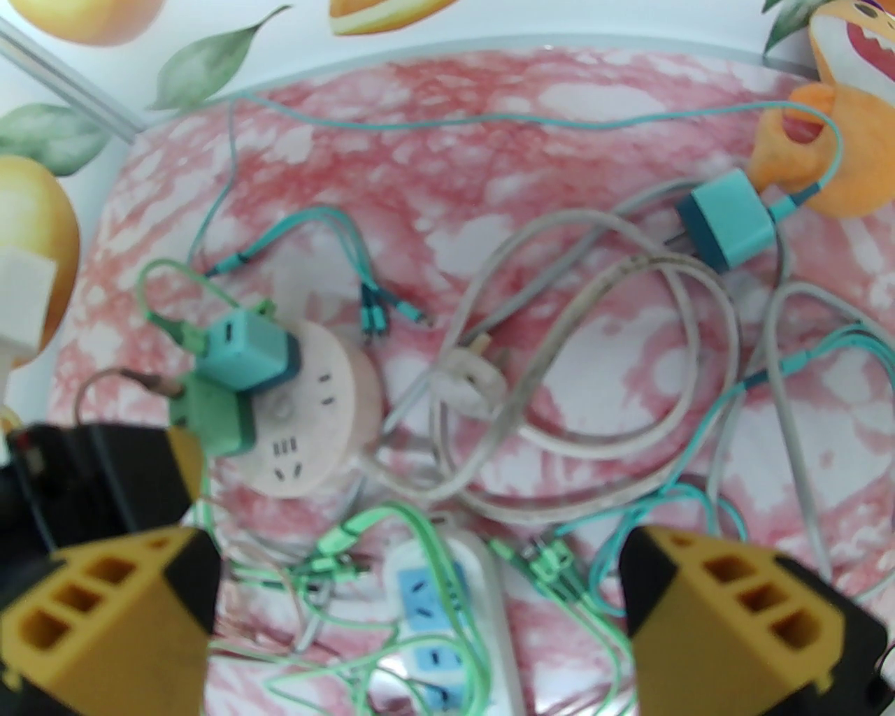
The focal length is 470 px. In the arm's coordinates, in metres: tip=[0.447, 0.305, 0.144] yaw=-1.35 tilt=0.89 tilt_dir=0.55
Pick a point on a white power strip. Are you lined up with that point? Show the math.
White power strip: at (447, 616)
Going straight down, the gripper lands at: (529, 529)
Gap right in the picture ≈ -0.029 m
Gap up in the picture ≈ -0.037 m
Picture right, in the arm's axes = (cos(yaw), sin(yaw)) = (cos(-1.35), sin(-1.35)) = (0.219, -0.976)
Picture up, in the arm's axes = (-sin(yaw), cos(yaw)) = (0.976, 0.219)
Move = gap right · picture right + gap up · picture up = -0.029 · (0.219, -0.976) + (-0.037) · (0.976, 0.219) = (-0.042, 0.020) m
Goal = tip + move = (0.447, 0.305) + (-0.042, 0.020) = (0.405, 0.325) m
Length of the move = √((-0.042)² + 0.020²) = 0.047 m
Lined up (within 0.02 m)? 0.047 ≥ 0.02, so no
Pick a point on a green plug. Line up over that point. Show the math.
Green plug: at (213, 416)
Going straight down, the gripper lands at: (529, 529)
Gap right in the picture ≈ -0.145 m
Gap up in the picture ≈ 0.055 m
Picture right, in the arm's axes = (cos(yaw), sin(yaw)) = (cos(-1.35), sin(-1.35)) = (0.219, -0.976)
Picture up, in the arm's axes = (-sin(yaw), cos(yaw)) = (0.976, 0.219)
Move = gap right · picture right + gap up · picture up = -0.145 · (0.219, -0.976) + 0.055 · (0.976, 0.219) = (0.022, 0.154) m
Goal = tip + move = (0.447, 0.305) + (0.022, 0.154) = (0.469, 0.459) m
Length of the move = √(0.022² + 0.154²) = 0.156 m
Already lined up (within 0.02 m)? 0.156 ≥ 0.02, so no
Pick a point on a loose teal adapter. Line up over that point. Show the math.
Loose teal adapter: at (731, 224)
Going straight down, the gripper lands at: (529, 529)
Gap right in the picture ≈ 0.119 m
Gap up in the picture ≈ 0.128 m
Picture right, in the arm's axes = (cos(yaw), sin(yaw)) = (cos(-1.35), sin(-1.35)) = (0.219, -0.976)
Picture up, in the arm's axes = (-sin(yaw), cos(yaw)) = (0.976, 0.219)
Move = gap right · picture right + gap up · picture up = 0.119 · (0.219, -0.976) + 0.128 · (0.976, 0.219) = (0.151, -0.088) m
Goal = tip + move = (0.447, 0.305) + (0.151, -0.088) = (0.598, 0.217) m
Length of the move = √(0.151² + (-0.088)²) = 0.175 m
Already lined up (within 0.02 m)? 0.175 ≥ 0.02, so no
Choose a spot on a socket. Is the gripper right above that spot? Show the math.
Socket: at (314, 434)
Going straight down, the gripper lands at: (529, 529)
Gap right in the picture ≈ -0.100 m
Gap up in the picture ≈ 0.050 m
Picture right, in the arm's axes = (cos(yaw), sin(yaw)) = (cos(-1.35), sin(-1.35)) = (0.219, -0.976)
Picture up, in the arm's axes = (-sin(yaw), cos(yaw)) = (0.976, 0.219)
Move = gap right · picture right + gap up · picture up = -0.100 · (0.219, -0.976) + 0.050 · (0.976, 0.219) = (0.027, 0.109) m
Goal = tip + move = (0.447, 0.305) + (0.027, 0.109) = (0.474, 0.414) m
Length of the move = √(0.027² + 0.109²) = 0.112 m
Lined up (within 0.02 m)? 0.112 ≥ 0.02, so no
